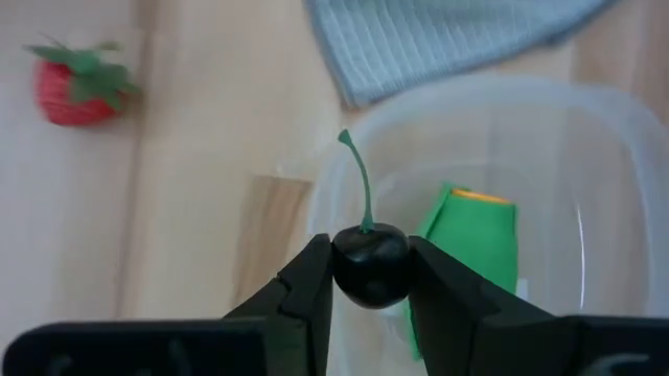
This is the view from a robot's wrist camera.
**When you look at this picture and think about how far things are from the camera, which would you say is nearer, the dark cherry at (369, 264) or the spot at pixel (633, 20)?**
the dark cherry at (369, 264)

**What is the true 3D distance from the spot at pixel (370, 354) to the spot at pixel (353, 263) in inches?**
4.6 inches

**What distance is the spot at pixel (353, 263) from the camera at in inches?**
3.5 inches

